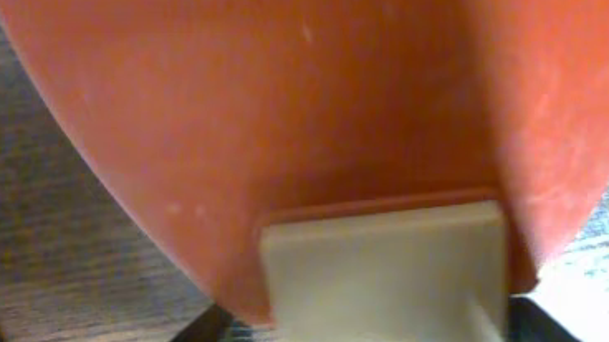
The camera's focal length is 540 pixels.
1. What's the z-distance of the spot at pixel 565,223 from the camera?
roughly 8.0 cm
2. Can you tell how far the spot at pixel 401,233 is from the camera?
roughly 7.3 cm
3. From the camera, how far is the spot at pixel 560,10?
roughly 6.6 cm
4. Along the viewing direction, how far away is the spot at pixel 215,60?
roughly 7.2 cm
